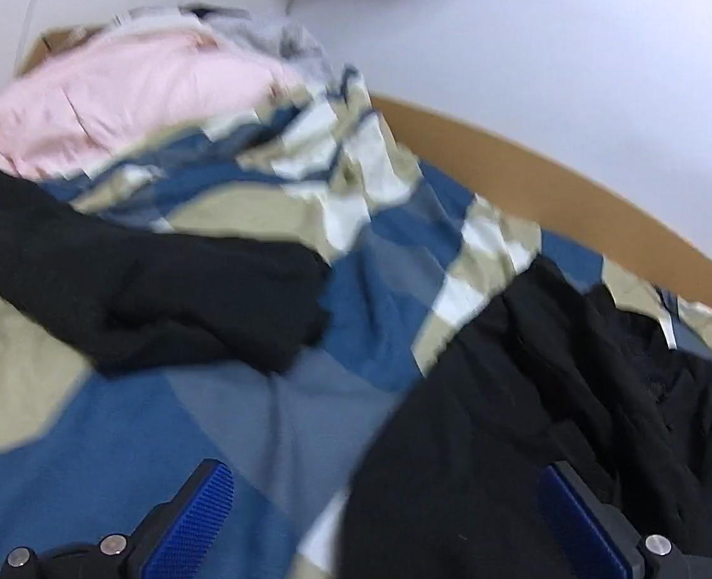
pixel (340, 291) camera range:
36.3 centimeters
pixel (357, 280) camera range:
38.3 centimeters
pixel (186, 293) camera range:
22.7 centimeters
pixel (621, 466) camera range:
19.5 centimeters
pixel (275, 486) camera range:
16.1 centimeters
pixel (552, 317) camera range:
36.7 centimeters
